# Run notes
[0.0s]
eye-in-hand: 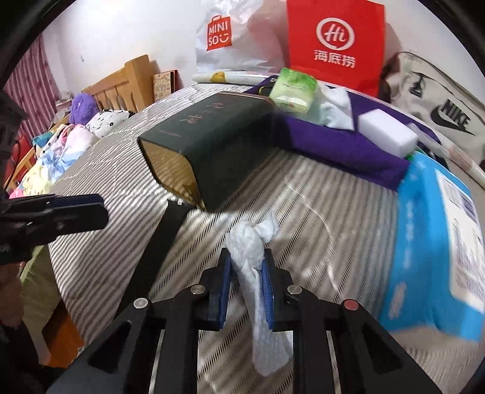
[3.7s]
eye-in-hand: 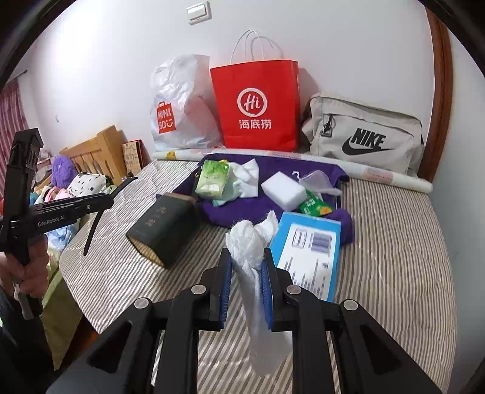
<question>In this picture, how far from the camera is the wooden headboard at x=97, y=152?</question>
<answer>89.5 cm</answer>
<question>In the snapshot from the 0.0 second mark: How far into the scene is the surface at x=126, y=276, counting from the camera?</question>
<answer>12.4 cm</answer>
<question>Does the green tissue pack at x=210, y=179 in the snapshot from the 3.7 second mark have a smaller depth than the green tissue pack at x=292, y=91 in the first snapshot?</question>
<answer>No</answer>
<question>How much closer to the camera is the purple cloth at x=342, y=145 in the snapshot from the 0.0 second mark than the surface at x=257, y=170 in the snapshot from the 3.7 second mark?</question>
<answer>23.6 cm</answer>
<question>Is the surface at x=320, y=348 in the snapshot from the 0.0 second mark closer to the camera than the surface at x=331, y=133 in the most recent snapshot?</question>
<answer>Yes</answer>
